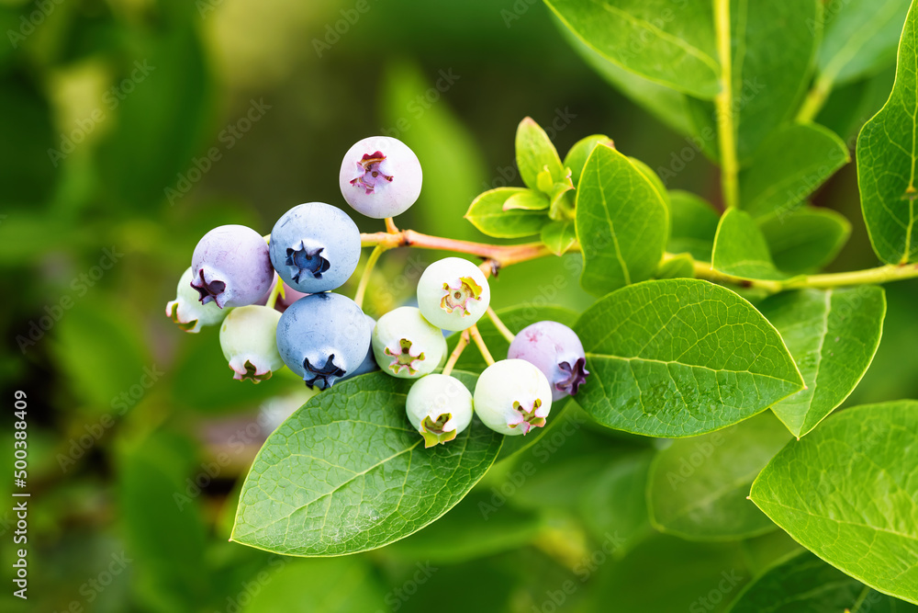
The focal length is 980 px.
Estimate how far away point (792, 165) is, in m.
0.20
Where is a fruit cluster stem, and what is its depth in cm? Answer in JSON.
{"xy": [459, 246], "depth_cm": 16.2}
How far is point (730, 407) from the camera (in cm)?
14.3
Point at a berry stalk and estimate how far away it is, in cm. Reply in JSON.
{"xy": [368, 274], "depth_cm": 15.8}
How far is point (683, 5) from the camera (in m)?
0.20
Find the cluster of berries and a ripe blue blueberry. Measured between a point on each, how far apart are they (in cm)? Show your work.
Cluster of berries: pixel (346, 327), depth ≈ 15.0 cm
Ripe blue blueberry: pixel (323, 338), depth ≈ 14.8 cm
Difference in the image plane ≈ 0.4 cm
Depth difference = 15.0 − 14.8 = 0.2 cm
Straight-line distance = √(difference in the image plane² + depth difference²) = √(0.4² + 0.2²) = 0.4 cm
